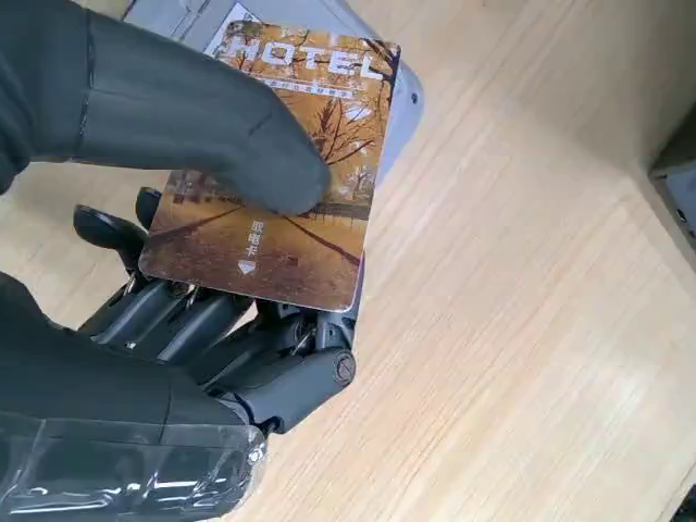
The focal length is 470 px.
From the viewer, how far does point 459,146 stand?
27.2cm

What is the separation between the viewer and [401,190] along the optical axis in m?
0.26

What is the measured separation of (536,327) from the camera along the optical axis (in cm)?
32.6

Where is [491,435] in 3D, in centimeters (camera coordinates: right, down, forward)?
(9.7, 11.9, 32.6)

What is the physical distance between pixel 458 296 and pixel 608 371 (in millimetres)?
162

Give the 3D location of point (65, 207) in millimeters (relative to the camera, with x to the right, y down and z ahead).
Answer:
(-120, -23, 192)

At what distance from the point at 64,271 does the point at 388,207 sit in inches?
6.36

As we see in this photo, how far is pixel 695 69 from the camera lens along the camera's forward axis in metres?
0.34

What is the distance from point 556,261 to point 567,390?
0.10 meters

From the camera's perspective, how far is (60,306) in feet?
0.64

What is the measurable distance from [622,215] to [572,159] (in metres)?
0.07

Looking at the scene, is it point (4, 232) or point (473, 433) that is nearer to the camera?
point (4, 232)

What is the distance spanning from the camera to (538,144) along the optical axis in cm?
29.6

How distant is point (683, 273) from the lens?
0.38 meters

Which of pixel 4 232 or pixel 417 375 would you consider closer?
pixel 4 232

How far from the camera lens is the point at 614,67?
0.31 metres

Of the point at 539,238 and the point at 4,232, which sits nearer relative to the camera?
the point at 4,232
